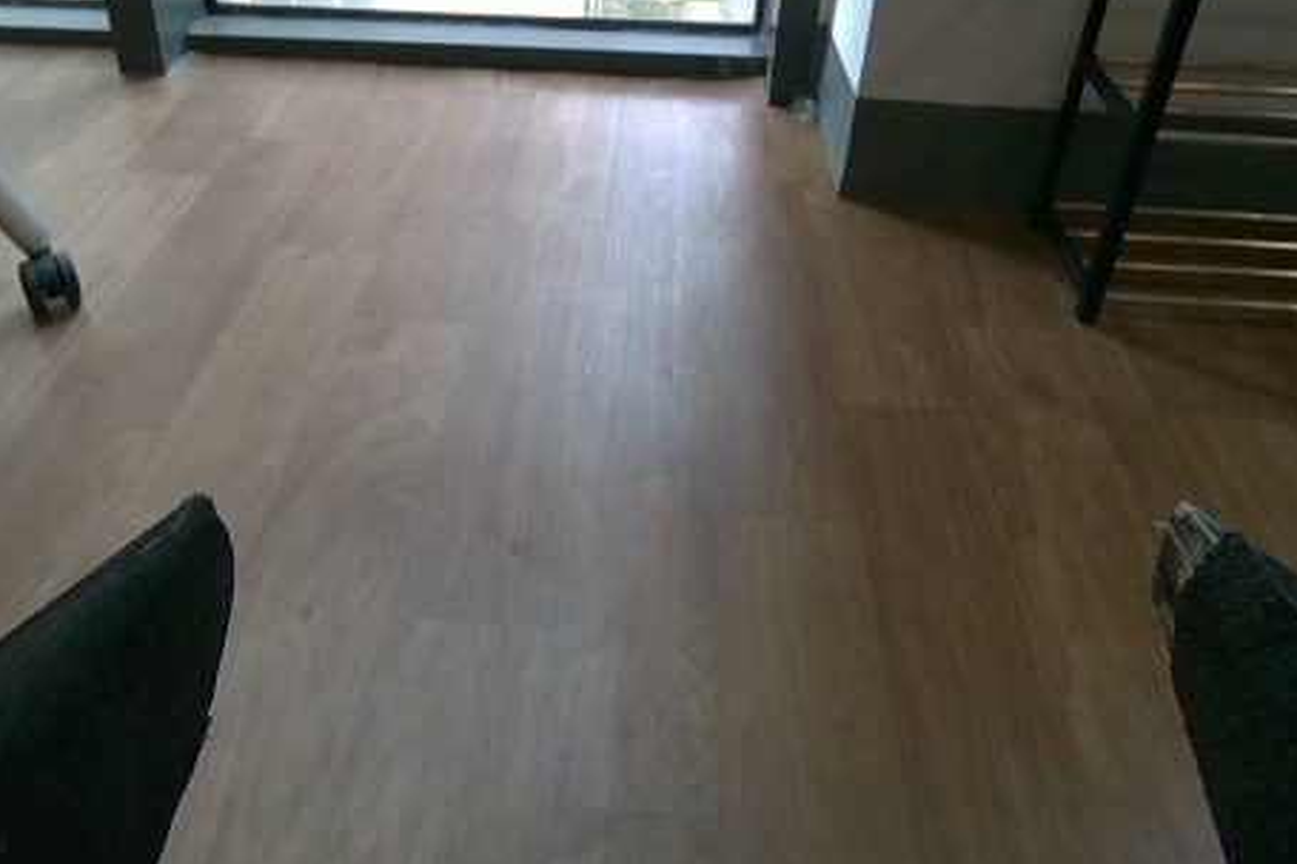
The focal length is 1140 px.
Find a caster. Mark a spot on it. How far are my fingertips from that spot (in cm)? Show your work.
Where the fingertips would meet: pixel (678, 536), depth ~ 10.2 cm
Caster: pixel (49, 280), depth ~ 99.0 cm
Forward = object depth - fingertip depth = 99.0 - 10.2 = 88.8 cm
Right of the fingertips ~ -47.1 cm
Down from the fingertips ~ -3.6 cm
Straight-line distance = sqrt(forward**2 + right**2 + down**2) = sqrt(88.8**2 + (-47.1)**2 + (-3.6)**2) = 100.6 cm
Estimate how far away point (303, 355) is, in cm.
95.0
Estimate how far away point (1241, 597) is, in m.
0.087
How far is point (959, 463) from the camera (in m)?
0.840
